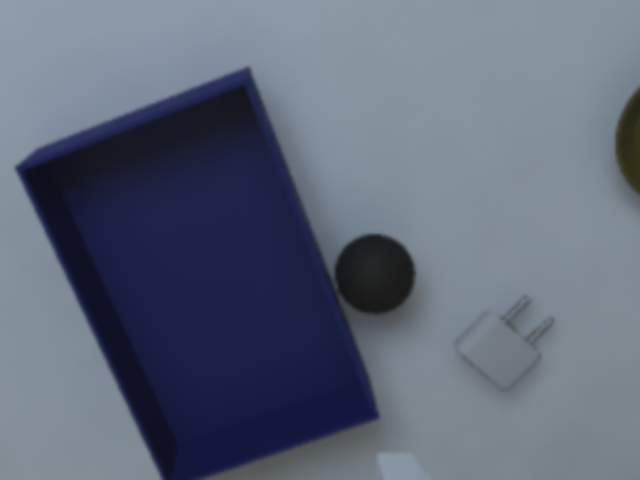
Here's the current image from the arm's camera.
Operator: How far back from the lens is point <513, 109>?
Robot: I'd say 18.8 in.
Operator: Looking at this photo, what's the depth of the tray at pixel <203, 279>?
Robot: The depth is 19.4 in.
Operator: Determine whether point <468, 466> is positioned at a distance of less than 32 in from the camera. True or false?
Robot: True
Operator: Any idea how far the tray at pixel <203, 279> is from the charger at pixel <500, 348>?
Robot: Somewhere around 6.6 in.
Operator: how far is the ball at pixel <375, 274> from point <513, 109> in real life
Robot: It's about 4.6 in.
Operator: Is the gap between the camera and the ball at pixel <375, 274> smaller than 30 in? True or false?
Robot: True
